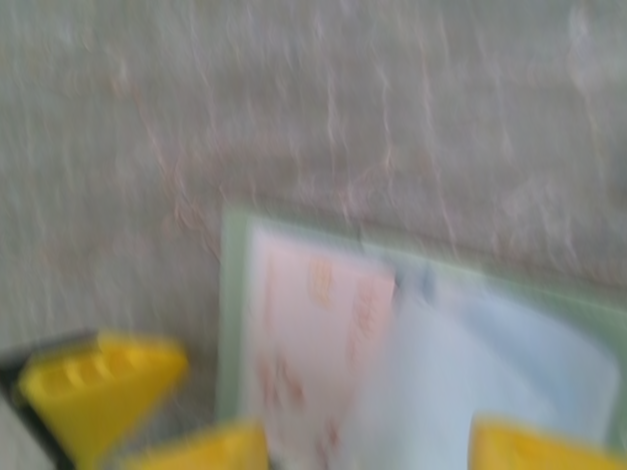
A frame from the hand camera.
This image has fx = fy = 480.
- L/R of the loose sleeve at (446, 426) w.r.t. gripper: Right.
